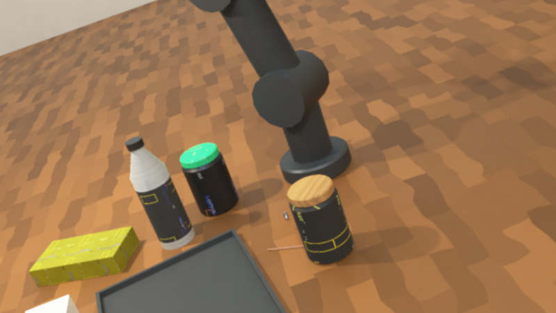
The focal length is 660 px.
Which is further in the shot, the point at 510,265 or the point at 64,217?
the point at 64,217

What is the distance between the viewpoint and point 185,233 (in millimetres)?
1175

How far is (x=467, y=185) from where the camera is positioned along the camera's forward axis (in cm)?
105.8

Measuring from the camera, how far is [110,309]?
1065 mm

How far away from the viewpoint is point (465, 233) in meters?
0.949

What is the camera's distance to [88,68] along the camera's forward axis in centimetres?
269.9

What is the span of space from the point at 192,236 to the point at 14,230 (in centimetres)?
52.4

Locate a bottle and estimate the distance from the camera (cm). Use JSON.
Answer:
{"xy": [158, 196], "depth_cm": 113.2}

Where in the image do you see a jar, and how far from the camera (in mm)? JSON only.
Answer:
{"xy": [209, 179], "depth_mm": 1199}

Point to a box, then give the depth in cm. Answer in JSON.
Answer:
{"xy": [85, 256], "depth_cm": 117.7}

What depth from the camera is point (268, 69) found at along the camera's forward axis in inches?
45.60

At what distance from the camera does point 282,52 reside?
3.782 feet

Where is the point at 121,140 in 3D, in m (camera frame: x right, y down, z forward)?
(-0.427, -0.045, 1.791)

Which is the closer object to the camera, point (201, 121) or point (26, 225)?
point (26, 225)

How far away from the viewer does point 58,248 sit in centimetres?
124.1

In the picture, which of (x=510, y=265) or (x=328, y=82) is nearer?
(x=510, y=265)

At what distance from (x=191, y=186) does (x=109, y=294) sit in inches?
9.52

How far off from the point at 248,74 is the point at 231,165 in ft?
1.945

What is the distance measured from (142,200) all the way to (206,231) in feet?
0.435

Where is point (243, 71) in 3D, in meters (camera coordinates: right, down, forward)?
(-0.103, -0.256, 1.990)
